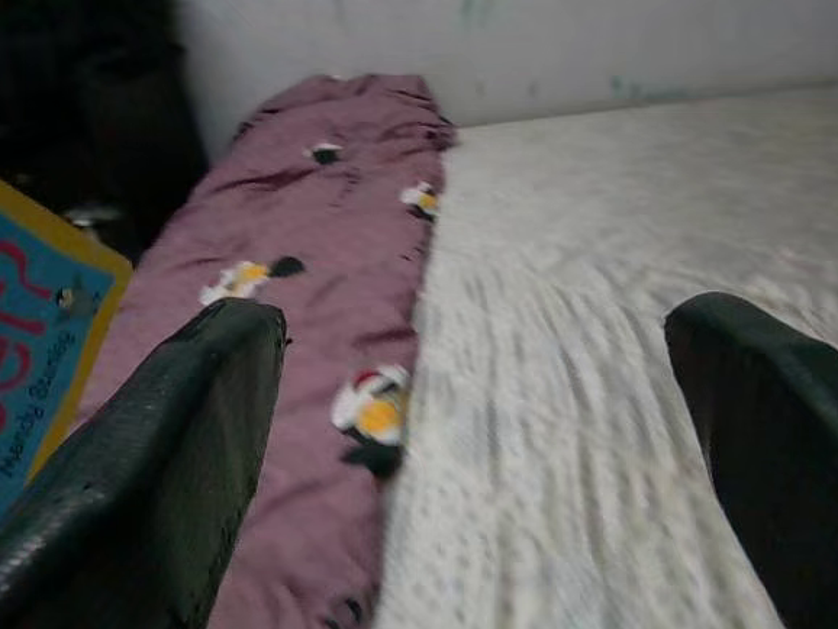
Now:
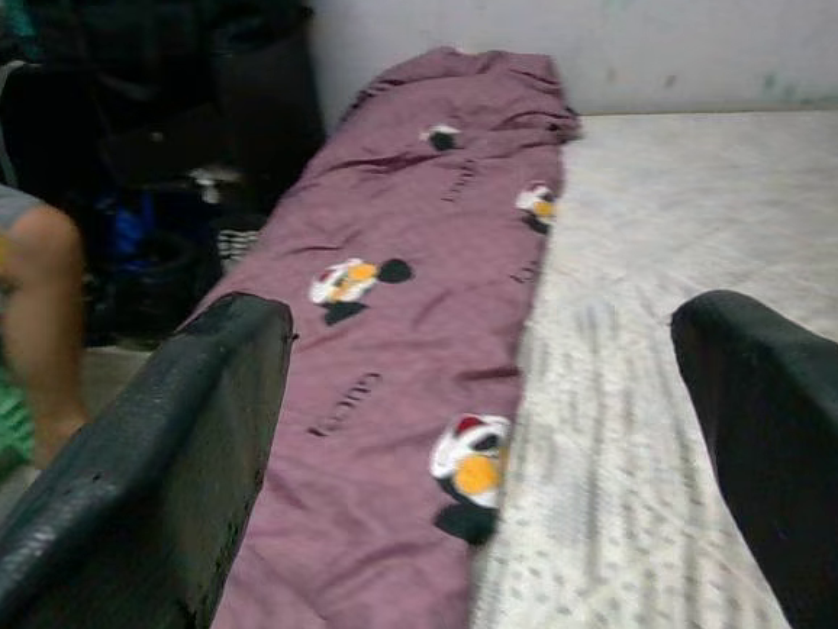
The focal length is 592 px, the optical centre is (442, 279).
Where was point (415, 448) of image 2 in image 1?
[315, 405]
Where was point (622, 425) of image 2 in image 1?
[514, 359]
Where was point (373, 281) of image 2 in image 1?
[265, 279]
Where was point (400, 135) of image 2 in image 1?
[283, 154]
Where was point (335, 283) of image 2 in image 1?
[226, 285]
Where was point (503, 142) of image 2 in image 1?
[384, 151]
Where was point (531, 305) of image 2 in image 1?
[422, 279]
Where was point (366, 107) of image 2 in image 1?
[247, 136]
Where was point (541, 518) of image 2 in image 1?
[445, 446]
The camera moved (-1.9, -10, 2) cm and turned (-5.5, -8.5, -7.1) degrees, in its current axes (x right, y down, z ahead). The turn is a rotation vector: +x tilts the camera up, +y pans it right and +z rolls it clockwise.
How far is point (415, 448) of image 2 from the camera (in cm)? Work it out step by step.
In image 1: (315, 405)
Lens distortion: small
Corrected for the turn = (315, 405) rotated by (5.5, 8.5, 7.1) degrees = (395, 334)
Parallax in y = 334 - 448 = -114 px
Pixels from centre = 334 - 279 = 55 px
Depth = (focal length * move down - pixels from centre * move ahead) / parallax = (592 * (-10) - 55 * 2) / (-114) = (-5920 - 110) / (-114) = -6030 / (-114) = 52.9 cm
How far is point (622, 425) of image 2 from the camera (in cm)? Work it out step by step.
In image 1: (514, 359)
Lens distortion: small
Corrected for the turn = (514, 359) rotated by (5.5, 8.5, 7.1) degrees = (597, 317)
Parallax in y = 317 - 425 = -108 px
Pixels from centre = 317 - 279 = 38 px
Depth = (focal length * move down - pixels from centre * move ahead) / parallax = (592 * (-10) - 38 * 2) / (-108) = (-5920 - 76) / (-108) = -5996 / (-108) = 55.5 cm
